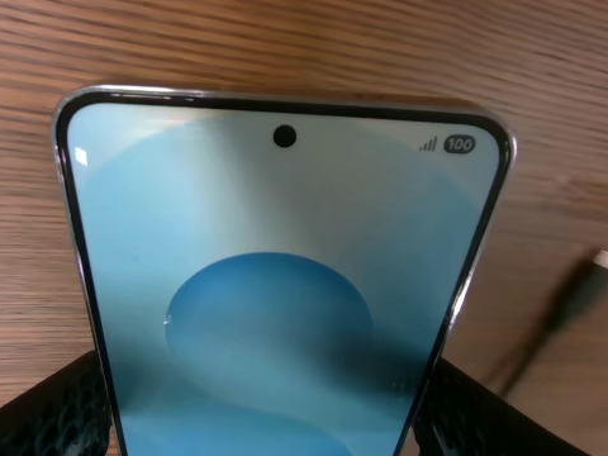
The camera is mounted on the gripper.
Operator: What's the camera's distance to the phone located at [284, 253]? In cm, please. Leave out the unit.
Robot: 7.3
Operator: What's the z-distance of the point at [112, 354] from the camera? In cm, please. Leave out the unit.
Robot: 7.9
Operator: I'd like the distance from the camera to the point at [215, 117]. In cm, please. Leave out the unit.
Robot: 6.2
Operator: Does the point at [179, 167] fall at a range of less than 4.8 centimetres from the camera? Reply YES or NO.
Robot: NO
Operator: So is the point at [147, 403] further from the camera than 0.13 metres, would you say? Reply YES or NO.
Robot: NO
